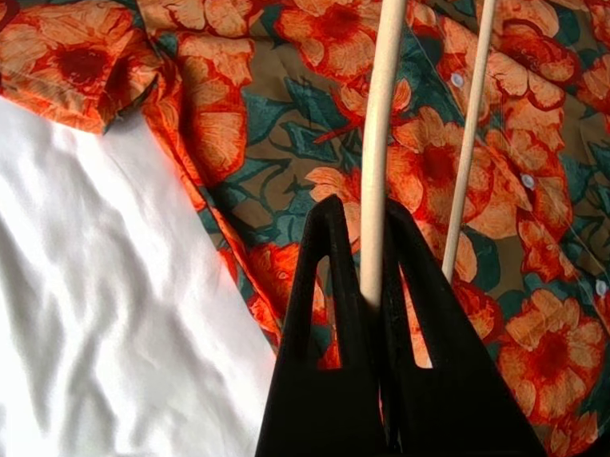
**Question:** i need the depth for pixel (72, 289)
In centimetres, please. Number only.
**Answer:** 34.3

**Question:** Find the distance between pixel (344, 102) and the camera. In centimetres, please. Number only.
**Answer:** 42.6

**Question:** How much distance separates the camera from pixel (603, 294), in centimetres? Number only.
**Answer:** 43.1

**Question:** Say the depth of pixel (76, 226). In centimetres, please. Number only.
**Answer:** 35.5

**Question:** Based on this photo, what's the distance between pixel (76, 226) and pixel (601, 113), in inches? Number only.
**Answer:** 17.8

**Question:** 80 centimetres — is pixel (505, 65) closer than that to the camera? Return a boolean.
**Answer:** true

